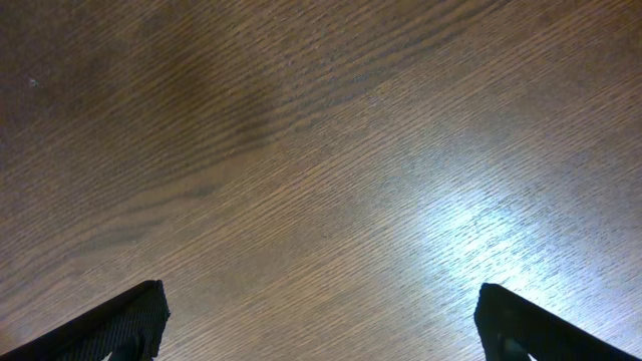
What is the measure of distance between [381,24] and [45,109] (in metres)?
0.19

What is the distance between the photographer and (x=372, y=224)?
0.651 ft

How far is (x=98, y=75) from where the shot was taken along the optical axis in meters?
0.17

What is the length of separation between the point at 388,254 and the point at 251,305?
92 millimetres

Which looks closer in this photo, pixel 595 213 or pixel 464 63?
pixel 464 63

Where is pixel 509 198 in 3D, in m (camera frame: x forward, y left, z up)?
(0.199, -0.117, -0.012)

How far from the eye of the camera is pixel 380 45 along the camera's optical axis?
0.18m

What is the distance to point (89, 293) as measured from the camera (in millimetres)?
199

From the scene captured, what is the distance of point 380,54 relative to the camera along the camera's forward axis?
7.03 inches

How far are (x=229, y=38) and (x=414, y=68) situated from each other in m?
0.10

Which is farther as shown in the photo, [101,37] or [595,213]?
[595,213]

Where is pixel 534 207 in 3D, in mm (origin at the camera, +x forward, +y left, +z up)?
(201, -135, -17)

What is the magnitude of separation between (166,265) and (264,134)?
0.329ft

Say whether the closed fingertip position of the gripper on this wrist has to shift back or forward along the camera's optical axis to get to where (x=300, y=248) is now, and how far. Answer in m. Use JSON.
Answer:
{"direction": "forward", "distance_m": 0.105}

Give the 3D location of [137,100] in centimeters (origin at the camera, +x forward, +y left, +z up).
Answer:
(17.8, 9.9, 4.3)

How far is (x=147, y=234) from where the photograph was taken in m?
0.19

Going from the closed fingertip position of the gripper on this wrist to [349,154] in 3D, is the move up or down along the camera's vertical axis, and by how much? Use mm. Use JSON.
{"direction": "up", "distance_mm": 49}

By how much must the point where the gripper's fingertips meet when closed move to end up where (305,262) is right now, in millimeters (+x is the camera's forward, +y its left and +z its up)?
(107, 8, -16)

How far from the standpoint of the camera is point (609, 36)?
0.18m

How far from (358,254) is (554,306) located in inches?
5.50

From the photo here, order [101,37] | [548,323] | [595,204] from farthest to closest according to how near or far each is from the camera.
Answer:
[595,204], [101,37], [548,323]

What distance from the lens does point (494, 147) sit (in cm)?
19.2

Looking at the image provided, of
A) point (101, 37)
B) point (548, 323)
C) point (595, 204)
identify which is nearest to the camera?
point (548, 323)

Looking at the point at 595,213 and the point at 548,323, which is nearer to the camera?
the point at 548,323

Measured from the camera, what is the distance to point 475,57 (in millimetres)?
181

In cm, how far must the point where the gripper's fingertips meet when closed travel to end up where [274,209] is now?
10.3

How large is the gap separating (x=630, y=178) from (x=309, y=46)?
0.697ft
